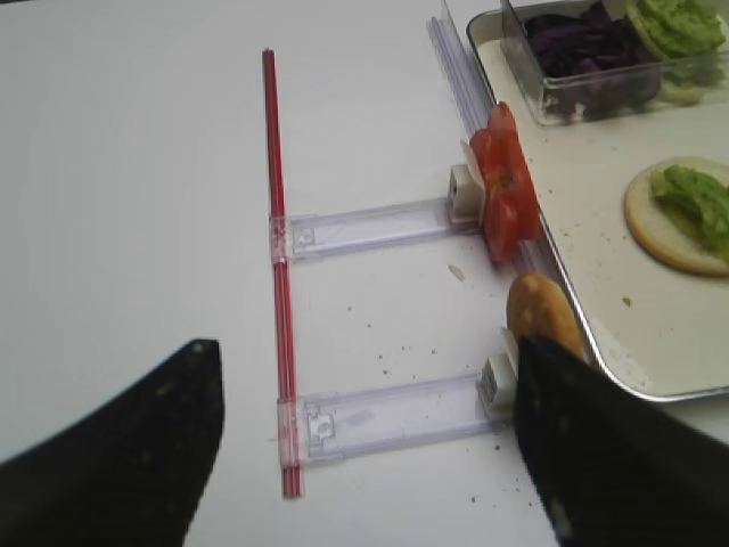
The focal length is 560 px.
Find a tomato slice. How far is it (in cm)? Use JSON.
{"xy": [502, 215], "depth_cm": 34.9}
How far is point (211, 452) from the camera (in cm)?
11.4
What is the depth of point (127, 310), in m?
0.388
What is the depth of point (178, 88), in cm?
51.9
